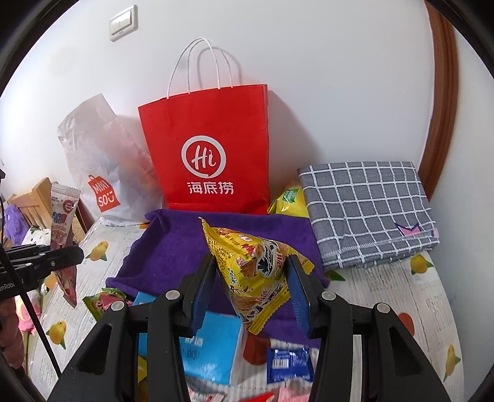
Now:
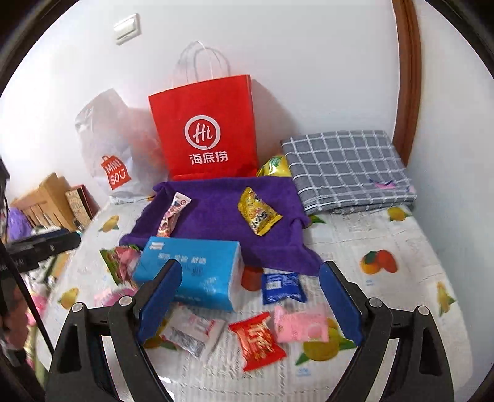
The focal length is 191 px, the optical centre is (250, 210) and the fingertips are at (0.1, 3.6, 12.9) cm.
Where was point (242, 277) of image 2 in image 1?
[244, 349]
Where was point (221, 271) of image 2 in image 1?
[221, 357]
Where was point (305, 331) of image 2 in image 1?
out of view
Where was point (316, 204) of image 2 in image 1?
[337, 260]
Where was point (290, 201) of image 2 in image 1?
[306, 251]
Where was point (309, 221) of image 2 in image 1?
[327, 281]
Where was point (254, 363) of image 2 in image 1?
out of view
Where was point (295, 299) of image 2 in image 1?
[303, 379]
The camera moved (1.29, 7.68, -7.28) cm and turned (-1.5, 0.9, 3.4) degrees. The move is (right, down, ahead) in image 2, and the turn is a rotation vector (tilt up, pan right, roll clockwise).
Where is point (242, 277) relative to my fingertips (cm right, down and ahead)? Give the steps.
Same point in image 1: (244, 349)
Lens distortion: too large to triangulate
Depth ≈ 28.8 cm
Right of the camera ≈ -1.3 cm
Down from the camera ≈ 10.6 cm
From the fingertips = (right, down, depth) - fingertips = (-1.3, 10.6, 28.8) - (0.1, 3.6, 12.9) = (-1.4, 7.0, 15.9) cm
Between the fingers? no
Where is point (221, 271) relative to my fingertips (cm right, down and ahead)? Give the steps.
Same point in image 1: (221, 357)
Lens distortion: too large to triangulate
Depth ≈ 23.4 cm
Right of the camera ≈ -3.7 cm
Down from the camera ≈ 7.8 cm
From the fingertips = (right, down, depth) - fingertips = (-3.7, 7.8, 23.4) - (0.1, 3.6, 12.9) = (-3.8, 4.2, 10.5) cm
Between the fingers? no
